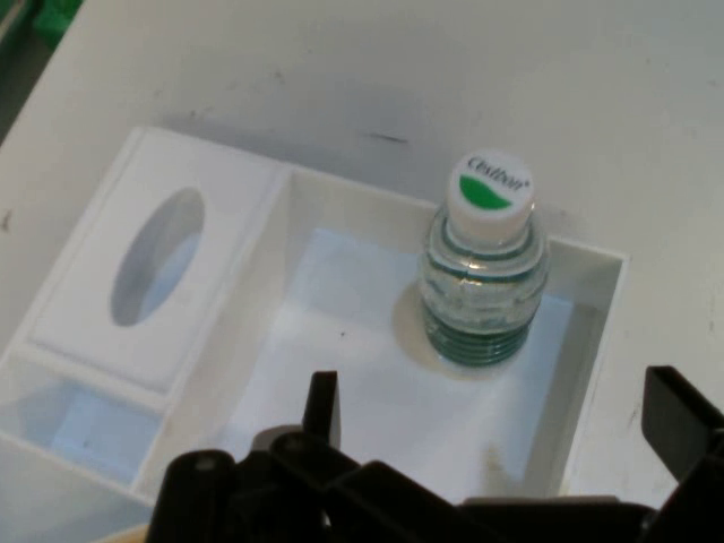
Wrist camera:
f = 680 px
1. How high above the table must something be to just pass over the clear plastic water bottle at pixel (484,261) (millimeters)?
191 millimeters
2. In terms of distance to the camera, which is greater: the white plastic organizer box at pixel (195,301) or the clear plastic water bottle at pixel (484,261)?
The white plastic organizer box
